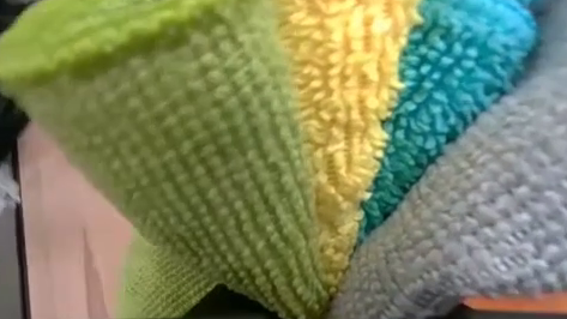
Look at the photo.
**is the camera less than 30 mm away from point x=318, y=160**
no

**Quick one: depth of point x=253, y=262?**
Roughly 68 mm.

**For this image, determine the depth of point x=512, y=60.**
Roughly 76 mm from the viewpoint.

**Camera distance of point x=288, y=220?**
Depth: 70 mm.

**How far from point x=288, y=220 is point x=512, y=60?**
It's about 53 mm.

